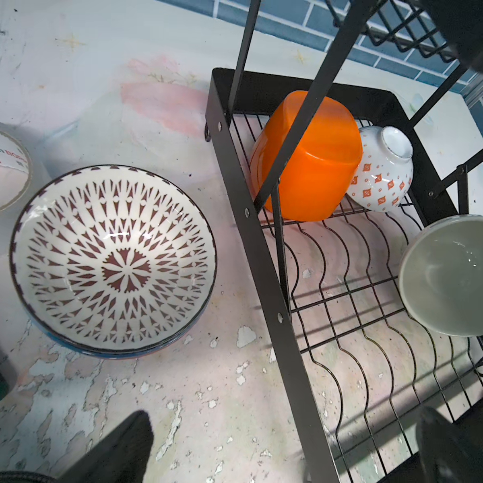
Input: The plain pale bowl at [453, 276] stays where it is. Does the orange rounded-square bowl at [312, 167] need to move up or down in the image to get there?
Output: Down.
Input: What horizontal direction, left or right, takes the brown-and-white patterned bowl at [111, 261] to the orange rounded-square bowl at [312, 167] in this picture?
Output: Right.
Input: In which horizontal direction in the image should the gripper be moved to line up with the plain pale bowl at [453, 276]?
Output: Right.
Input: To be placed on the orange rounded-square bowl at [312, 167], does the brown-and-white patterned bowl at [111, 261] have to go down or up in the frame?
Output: Up.
